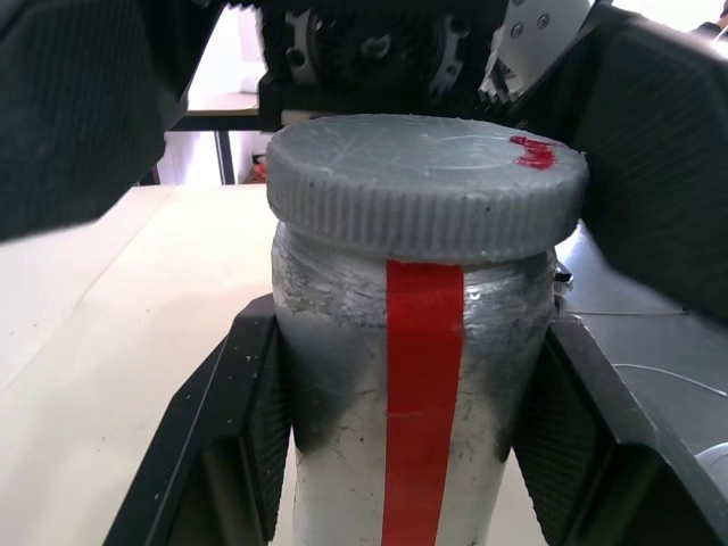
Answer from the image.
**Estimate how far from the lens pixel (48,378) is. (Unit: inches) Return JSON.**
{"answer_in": 11.9}

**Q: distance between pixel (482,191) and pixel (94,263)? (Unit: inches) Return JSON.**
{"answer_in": 19.3}

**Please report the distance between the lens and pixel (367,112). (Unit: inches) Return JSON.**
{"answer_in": 4.1}

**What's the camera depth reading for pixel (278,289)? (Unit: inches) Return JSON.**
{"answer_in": 2.8}

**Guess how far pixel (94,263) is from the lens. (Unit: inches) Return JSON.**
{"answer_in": 17.8}

